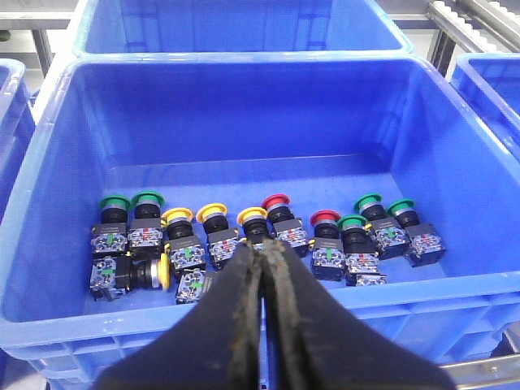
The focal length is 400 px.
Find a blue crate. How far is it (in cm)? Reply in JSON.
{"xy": [116, 26], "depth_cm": 66.6}
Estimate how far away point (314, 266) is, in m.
0.435
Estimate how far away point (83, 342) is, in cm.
24.8
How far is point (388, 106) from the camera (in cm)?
54.5
